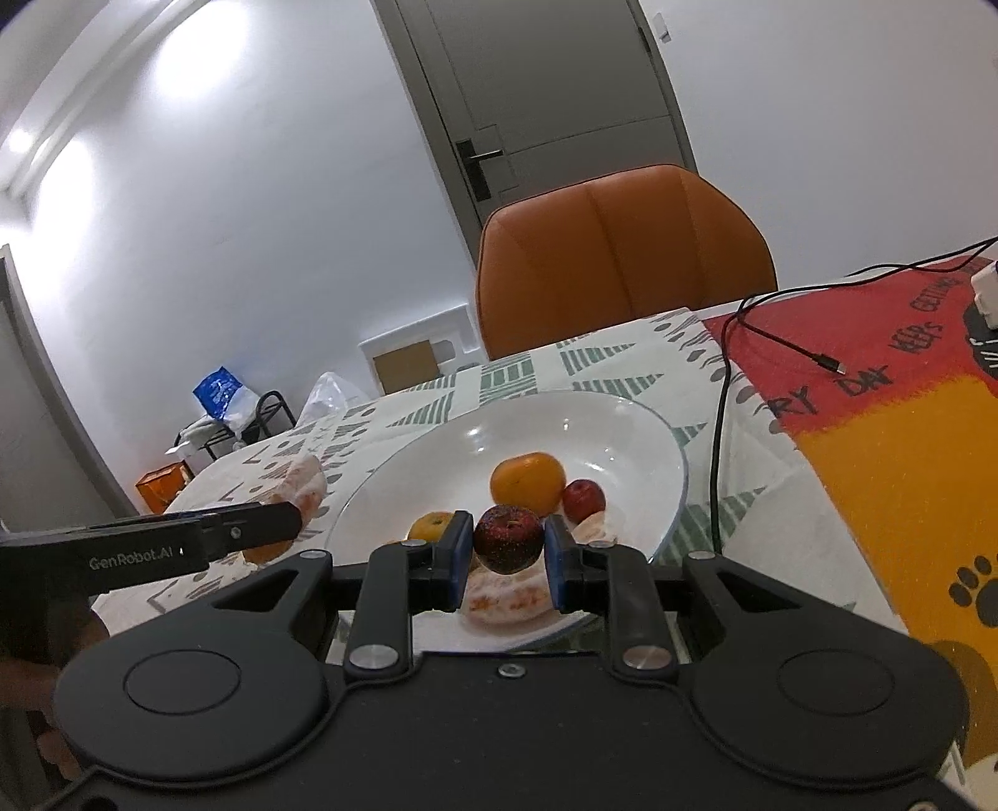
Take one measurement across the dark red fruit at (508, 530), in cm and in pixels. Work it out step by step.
True span ~ 1.9 cm
Edge pixels: (508, 506), (508, 574)
Span in the image = 574 - 506 = 68 px
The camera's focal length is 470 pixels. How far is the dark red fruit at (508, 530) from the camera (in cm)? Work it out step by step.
Distance from the camera = focal length * true span / span in the image = 470 * 1.9 / 68 = 13.1 cm
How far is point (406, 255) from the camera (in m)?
1.631
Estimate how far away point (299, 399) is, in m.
1.905
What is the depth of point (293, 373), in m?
1.850
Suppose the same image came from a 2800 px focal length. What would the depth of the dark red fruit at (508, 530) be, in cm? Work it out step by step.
Distance from the camera = focal length * true span / span in the image = 2800 * 1.9 / 68 = 78.2 cm
